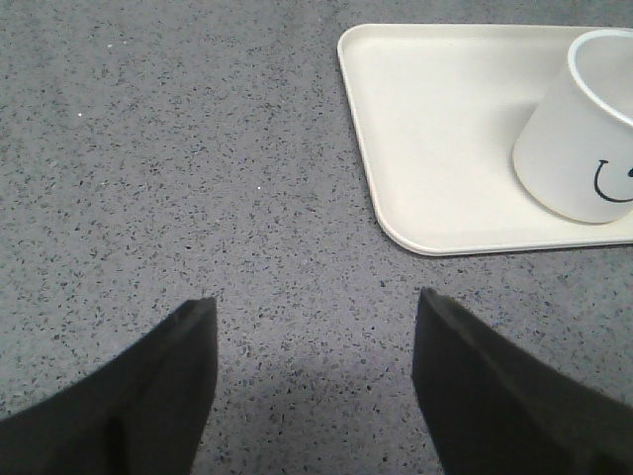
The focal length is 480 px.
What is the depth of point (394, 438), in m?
0.24
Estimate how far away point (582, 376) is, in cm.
26.6
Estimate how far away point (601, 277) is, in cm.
30.3
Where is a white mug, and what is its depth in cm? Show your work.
Position in the image: (572, 153)
Opposite edges: (572, 43), (572, 218)
Size in pixels = 218 - 43 = 175 px
Real size ≈ 10.8 cm
Distance = focal length × real size / size in pixels = 480 × 10.8 / 175 = 29.6 cm
